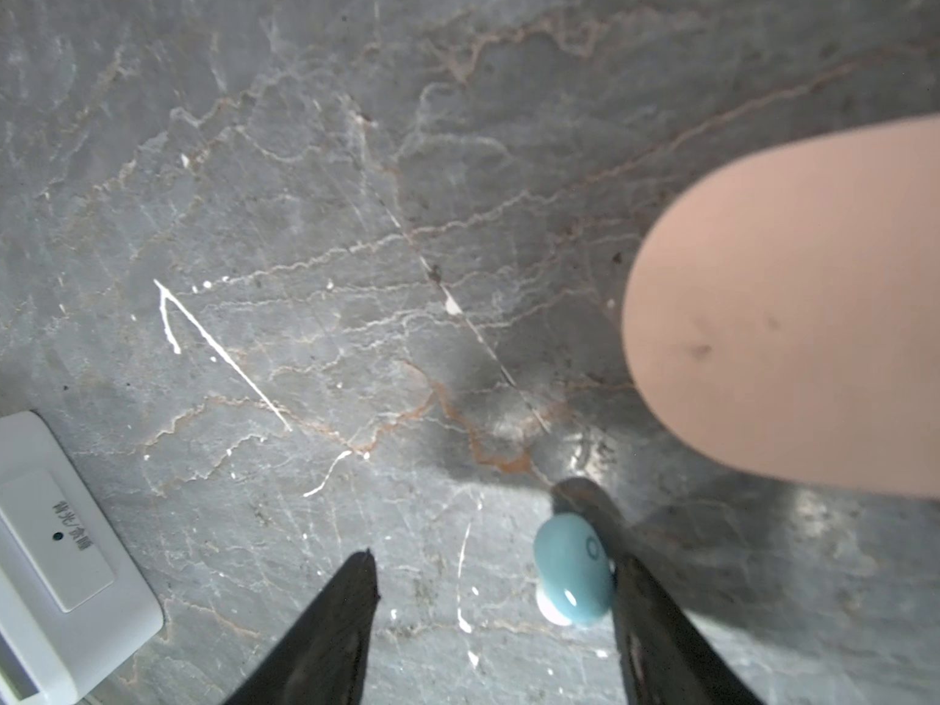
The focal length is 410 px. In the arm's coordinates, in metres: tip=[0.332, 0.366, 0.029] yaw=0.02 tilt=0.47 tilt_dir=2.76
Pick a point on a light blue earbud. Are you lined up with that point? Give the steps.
Light blue earbud: pixel (575, 589)
Going straight down, the gripper lands at: (516, 529)
Gap right in the image ≈ 0.019 m
Gap up in the image ≈ 0.001 m
Image right, in the arm's axes = (cos(yaw), sin(yaw)) = (cos(0.02), sin(0.02)) = (1.000, 0.020)
Image up, in the arm's axes = (-sin(yaw), cos(yaw)) = (-0.020, 1.000)
Move = gap right × image right + gap up × image up = 0.019 × (1.000, 0.020) + 0.001 × (-0.020, 1.000) = (0.019, 0.001) m
New position = tip + move = (0.332, 0.366) + (0.019, 0.001) = (0.351, 0.367) m
Length of the move = √(0.019² + 0.001²) = 0.019 m
Lined up (within 0.02 m)? 0.019 < 0.02, so yes
